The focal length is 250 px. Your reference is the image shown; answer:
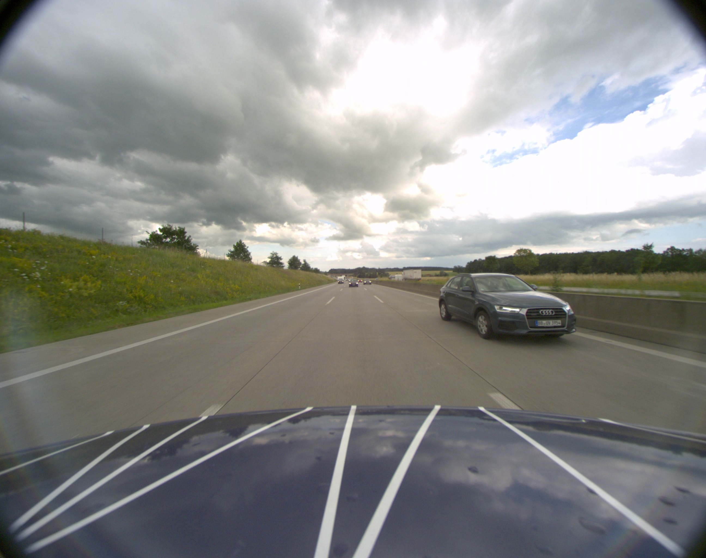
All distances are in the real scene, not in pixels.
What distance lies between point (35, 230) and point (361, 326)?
2309 cm

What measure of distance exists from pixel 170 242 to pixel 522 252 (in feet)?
218

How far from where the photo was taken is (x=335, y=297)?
2185 cm

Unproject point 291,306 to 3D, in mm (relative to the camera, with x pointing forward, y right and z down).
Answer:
(15925, -4051, 1557)

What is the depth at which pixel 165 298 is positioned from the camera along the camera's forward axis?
16695mm

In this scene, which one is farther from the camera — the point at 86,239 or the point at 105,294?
the point at 86,239

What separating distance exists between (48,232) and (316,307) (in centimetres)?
1975

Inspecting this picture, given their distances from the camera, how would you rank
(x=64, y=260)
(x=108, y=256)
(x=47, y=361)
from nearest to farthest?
(x=47, y=361) < (x=64, y=260) < (x=108, y=256)

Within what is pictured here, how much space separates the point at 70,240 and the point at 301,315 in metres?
19.8

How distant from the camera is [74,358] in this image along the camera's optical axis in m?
5.77

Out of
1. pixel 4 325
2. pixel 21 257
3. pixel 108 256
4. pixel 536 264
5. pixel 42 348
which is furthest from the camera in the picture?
pixel 536 264

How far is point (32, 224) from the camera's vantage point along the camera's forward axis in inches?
642

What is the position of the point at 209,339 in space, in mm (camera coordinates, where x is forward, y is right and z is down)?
(7396, -4318, 1706)

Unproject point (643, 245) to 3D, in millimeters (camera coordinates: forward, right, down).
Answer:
(32615, 37991, -4783)

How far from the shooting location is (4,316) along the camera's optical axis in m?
9.13

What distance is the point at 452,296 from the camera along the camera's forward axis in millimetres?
8766

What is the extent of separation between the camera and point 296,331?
26.4 feet

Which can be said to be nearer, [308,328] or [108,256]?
[308,328]

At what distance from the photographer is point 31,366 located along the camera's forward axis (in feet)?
17.4

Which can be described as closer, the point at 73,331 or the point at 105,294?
the point at 73,331

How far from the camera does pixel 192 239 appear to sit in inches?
1551

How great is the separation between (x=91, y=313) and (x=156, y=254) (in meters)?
14.6

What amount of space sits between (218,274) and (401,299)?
74.1ft
